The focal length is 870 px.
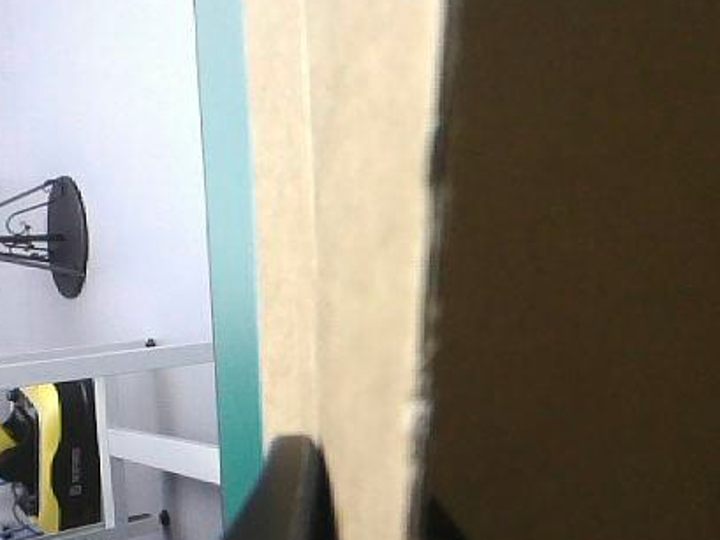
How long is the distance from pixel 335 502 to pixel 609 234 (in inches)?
3.72

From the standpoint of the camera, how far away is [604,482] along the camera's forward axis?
176 mm

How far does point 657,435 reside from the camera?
0.18 metres

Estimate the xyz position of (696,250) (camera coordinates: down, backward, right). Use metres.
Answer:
(-0.004, -0.178, 0.067)

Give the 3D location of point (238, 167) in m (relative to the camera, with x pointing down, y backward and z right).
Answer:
(-0.051, -0.435, -0.061)

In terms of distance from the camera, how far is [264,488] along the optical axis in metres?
0.10

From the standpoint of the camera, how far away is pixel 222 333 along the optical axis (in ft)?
1.50

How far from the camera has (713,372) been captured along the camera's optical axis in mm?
184

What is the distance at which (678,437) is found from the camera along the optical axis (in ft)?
0.60

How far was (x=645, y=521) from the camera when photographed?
181mm

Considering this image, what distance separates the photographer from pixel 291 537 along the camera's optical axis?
0.09 meters

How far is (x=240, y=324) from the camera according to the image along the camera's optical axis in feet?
1.45

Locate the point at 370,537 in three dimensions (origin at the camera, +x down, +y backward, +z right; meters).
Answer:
(0.027, -0.089, 0.001)
